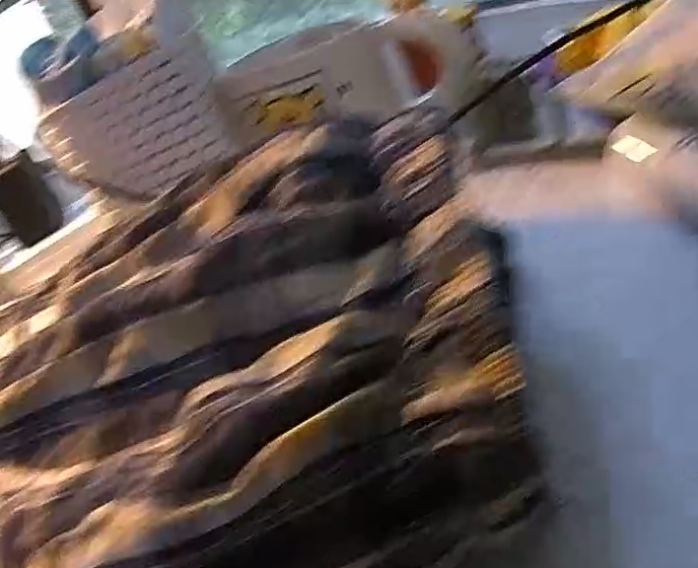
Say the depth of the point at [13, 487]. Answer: 179 millimetres
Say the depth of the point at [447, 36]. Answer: 328 millimetres
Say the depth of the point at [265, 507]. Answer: 119 millimetres
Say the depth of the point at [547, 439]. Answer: 158 millimetres
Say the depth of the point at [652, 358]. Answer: 168 millimetres
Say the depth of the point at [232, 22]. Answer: 1794 millimetres
